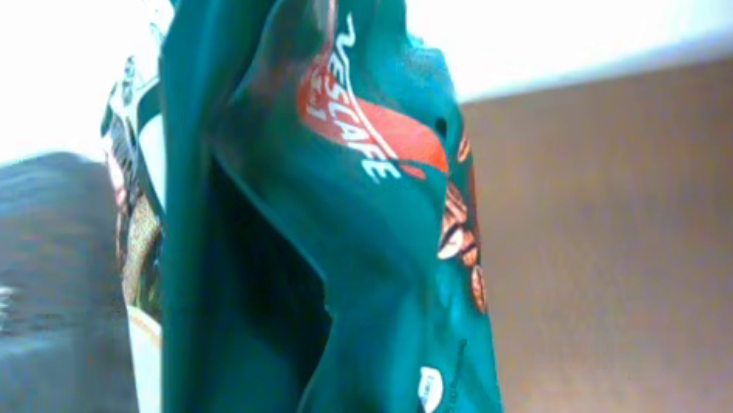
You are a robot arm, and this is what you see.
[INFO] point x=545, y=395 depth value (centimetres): 45.0
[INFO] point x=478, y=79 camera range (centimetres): 59.2
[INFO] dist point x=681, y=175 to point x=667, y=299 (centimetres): 13.0
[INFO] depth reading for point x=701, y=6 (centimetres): 52.3
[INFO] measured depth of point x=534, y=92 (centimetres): 59.6
